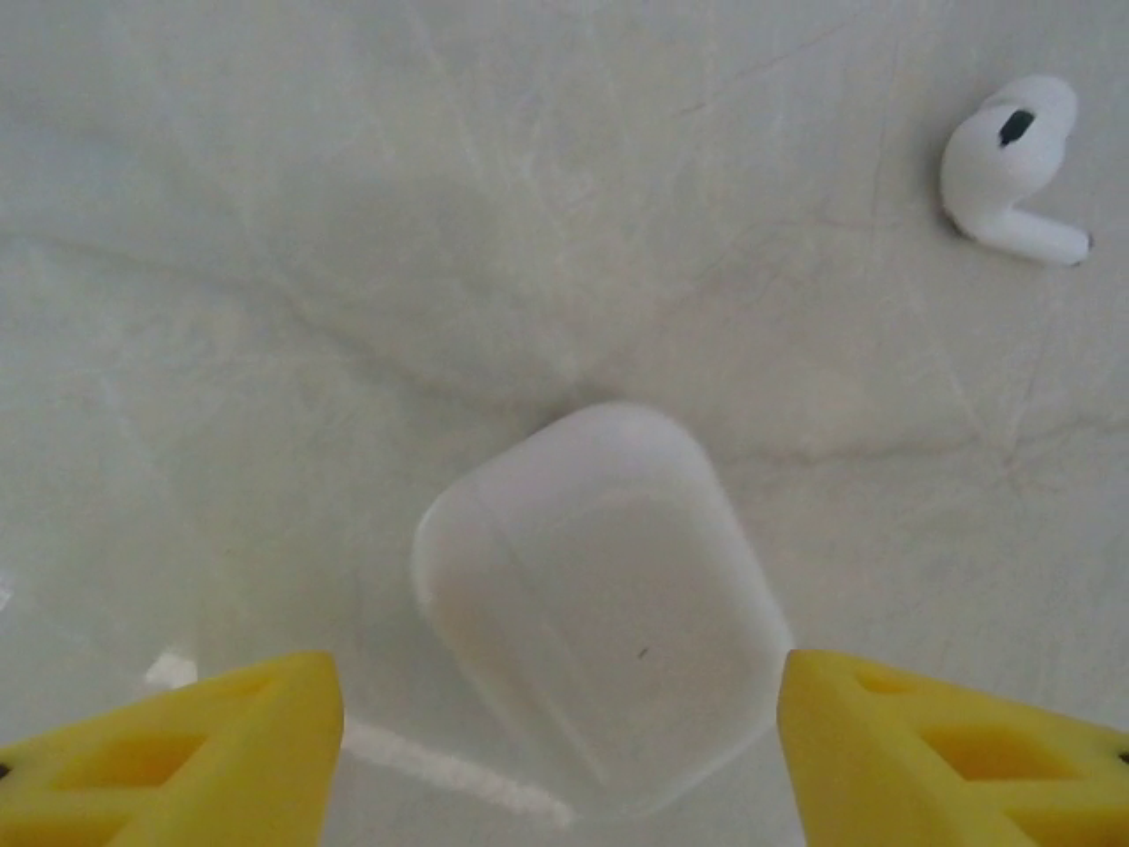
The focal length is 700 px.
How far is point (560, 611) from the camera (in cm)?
9.2
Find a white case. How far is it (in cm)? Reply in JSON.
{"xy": [600, 609], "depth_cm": 9.3}
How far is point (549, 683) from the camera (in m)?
0.096
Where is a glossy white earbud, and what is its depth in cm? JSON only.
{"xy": [1015, 168], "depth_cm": 10.1}
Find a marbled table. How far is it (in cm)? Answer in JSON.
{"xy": [355, 212], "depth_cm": 9.2}
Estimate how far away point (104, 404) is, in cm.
9.1
